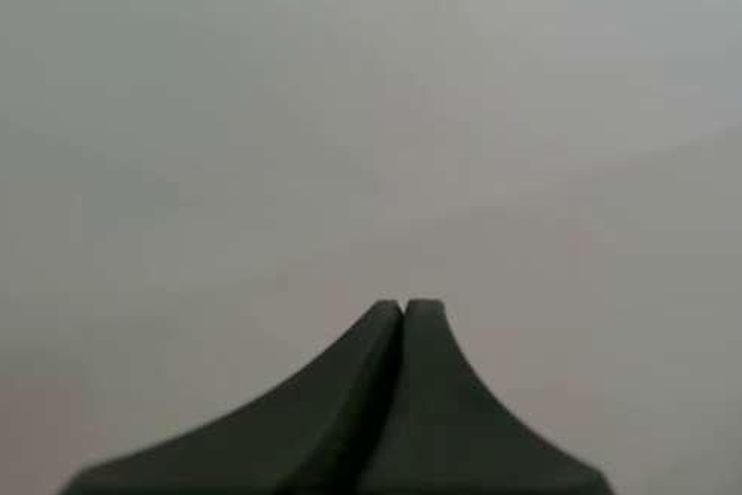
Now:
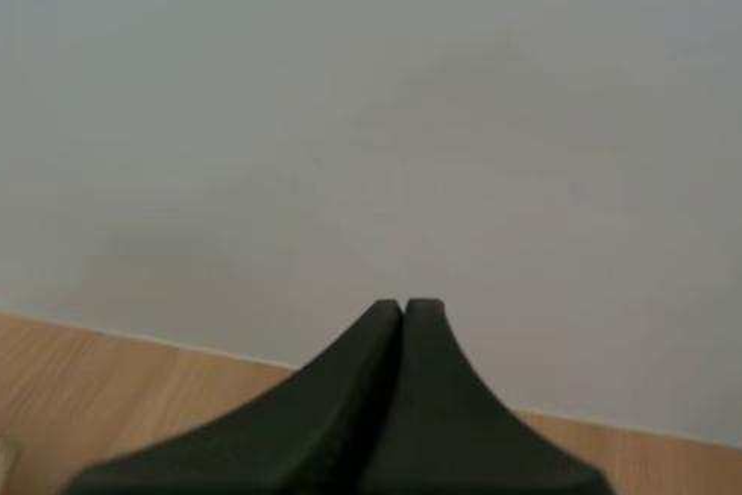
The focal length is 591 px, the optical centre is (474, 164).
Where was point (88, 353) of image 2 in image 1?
out of view
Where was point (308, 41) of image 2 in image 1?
[139, 237]
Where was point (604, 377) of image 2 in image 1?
out of view
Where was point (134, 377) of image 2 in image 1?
out of view
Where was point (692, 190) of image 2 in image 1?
hidden
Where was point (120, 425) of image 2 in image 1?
out of view
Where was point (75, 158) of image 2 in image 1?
out of view
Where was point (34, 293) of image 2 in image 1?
out of view
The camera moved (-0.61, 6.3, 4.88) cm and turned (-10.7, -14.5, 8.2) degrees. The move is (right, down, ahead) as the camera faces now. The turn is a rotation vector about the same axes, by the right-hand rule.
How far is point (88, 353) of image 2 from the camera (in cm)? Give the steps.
In image 1: out of view, so can't triangulate
Depth ≈ 46.2 cm
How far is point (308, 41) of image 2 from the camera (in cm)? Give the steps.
In image 1: (139, 237)
Lens distortion: small
Without the rotation = (139, 237) rotated by (10.7, 14.5, -8.2) degrees = (322, 156)
Shift in y = 156 − 41 = 115 px
Pixels from centre = 156 − 164 = -8 px
Depth = (focal length × move down − pixels from centre × move ahead) ÷ shift = (591 × 6.3 − (-8) × 4.88) ÷ 115 = (3723.3 − (-39.04)) ÷ 115 = 3762.34 ÷ 115 = 32.7 cm
